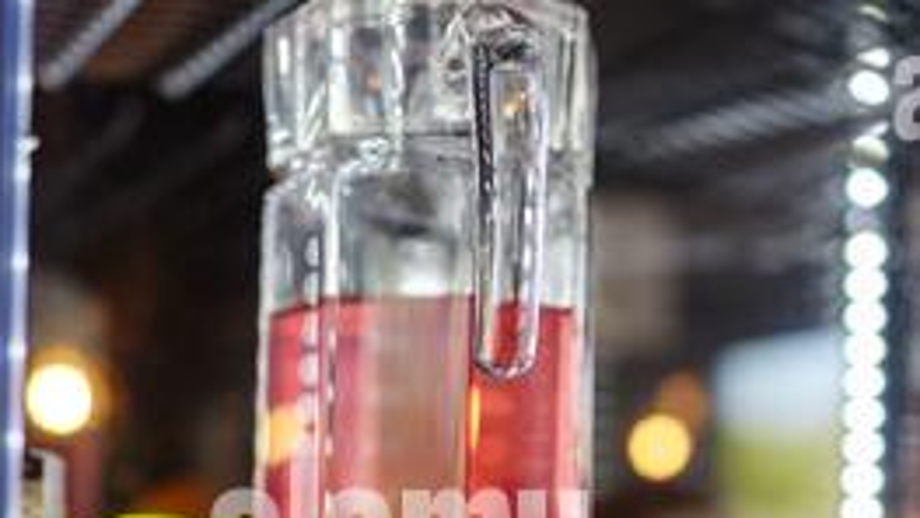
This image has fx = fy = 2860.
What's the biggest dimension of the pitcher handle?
Estimated 12.7 cm.

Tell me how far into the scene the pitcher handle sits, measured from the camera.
Roughly 98.4 cm.

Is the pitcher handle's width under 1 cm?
no

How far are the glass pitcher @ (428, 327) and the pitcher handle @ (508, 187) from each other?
Around 6.9 cm, point to point.

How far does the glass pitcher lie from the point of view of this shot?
The camera is 102.9 cm from the glass pitcher.

